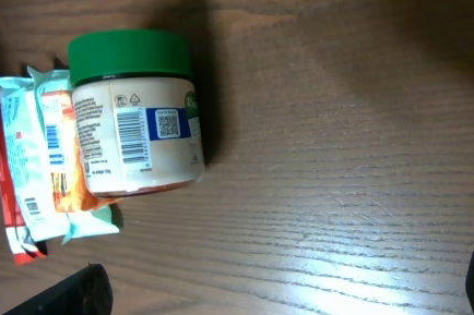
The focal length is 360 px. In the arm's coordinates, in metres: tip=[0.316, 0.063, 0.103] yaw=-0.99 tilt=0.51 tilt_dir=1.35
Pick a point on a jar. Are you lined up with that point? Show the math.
Jar: pixel (133, 95)
Where the gripper would land: (353, 207)
Error right in the image ≈ -0.103 m
Error up in the image ≈ 0.060 m
Image right, in the arm's axes = (cos(yaw), sin(yaw)) = (cos(-0.99), sin(-0.99)) = (0.549, -0.836)
Image up, in the arm's axes = (-sin(yaw), cos(yaw)) = (0.836, 0.549)
Move = error right × image right + error up × image up = -0.103 × (0.549, -0.836) + 0.060 × (0.836, 0.549) = (-0.006, 0.119) m
Target = tip + move = (0.316, 0.063) + (-0.006, 0.119) = (0.310, 0.182) m
Length of the move = √((-0.006)² + 0.119²) = 0.119 m
Lined up (within 0.02 m)? 0.119 ≥ 0.02, so no
